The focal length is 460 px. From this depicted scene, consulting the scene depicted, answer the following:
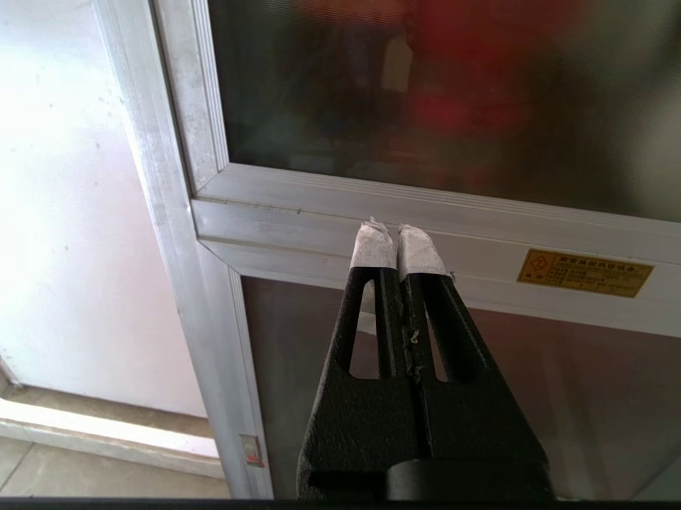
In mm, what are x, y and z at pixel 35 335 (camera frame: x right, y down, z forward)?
(-674, 178, 1022)

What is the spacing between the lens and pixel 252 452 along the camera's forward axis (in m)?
0.63

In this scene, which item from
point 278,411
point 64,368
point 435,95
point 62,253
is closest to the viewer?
point 435,95

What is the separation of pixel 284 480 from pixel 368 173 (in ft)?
1.77

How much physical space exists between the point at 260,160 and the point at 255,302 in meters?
0.15

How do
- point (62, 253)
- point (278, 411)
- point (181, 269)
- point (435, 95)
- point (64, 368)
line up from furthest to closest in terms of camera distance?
point (64, 368) > point (62, 253) > point (278, 411) > point (181, 269) > point (435, 95)

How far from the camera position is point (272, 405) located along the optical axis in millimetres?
550

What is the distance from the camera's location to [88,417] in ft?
3.68

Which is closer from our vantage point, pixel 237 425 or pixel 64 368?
pixel 237 425

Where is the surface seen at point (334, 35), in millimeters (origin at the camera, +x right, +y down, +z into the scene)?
(-3, -132, 275)

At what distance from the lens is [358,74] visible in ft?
0.94

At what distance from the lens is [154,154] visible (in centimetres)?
34.6

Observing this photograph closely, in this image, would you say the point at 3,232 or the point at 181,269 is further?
the point at 3,232

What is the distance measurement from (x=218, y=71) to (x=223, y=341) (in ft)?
0.91

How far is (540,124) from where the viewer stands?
289 millimetres

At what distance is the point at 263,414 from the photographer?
568 millimetres

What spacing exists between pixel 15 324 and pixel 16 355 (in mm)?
143

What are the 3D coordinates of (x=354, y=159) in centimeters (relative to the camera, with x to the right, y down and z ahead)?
(1.0, -6.7, 32.5)

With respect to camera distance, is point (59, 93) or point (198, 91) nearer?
point (198, 91)

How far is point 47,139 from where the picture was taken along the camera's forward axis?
674 mm

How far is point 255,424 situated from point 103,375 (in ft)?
2.13

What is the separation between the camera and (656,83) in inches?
10.32

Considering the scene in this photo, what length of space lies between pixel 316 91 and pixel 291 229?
0.363 ft
